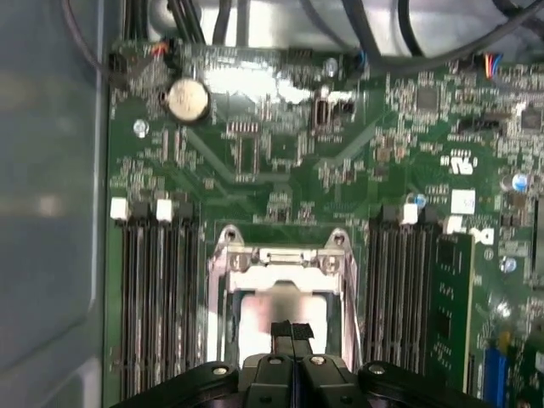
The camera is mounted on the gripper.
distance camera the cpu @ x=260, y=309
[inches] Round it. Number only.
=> 7
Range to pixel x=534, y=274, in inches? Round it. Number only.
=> 7
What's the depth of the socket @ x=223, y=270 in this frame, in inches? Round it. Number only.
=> 7
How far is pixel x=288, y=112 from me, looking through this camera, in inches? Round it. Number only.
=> 7
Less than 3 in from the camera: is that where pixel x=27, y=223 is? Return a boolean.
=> False
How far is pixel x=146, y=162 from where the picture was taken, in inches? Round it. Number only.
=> 7
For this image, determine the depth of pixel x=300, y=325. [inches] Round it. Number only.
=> 6
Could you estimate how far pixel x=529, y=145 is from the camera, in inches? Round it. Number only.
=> 7
